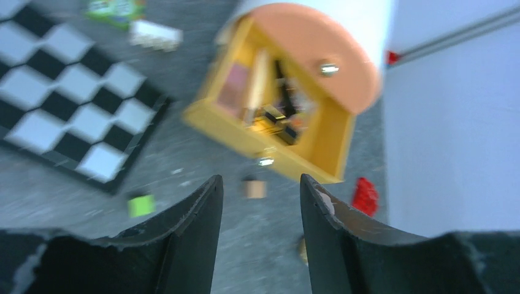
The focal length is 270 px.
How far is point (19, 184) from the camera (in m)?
0.307
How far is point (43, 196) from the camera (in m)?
0.318
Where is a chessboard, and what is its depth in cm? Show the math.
Location: (83, 107)
Opposite edges: (27, 154), (92, 40)
Apparent size = sqrt((92 - 27)**2 + (154 - 40)**2) = 131 px
True size ~ 15.6 cm
Depth = focal length * true size / apparent size = 270 * 15.6 / 131 = 32.2 cm
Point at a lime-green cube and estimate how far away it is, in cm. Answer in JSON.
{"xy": [141, 204], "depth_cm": 35.8}
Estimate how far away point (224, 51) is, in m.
0.335
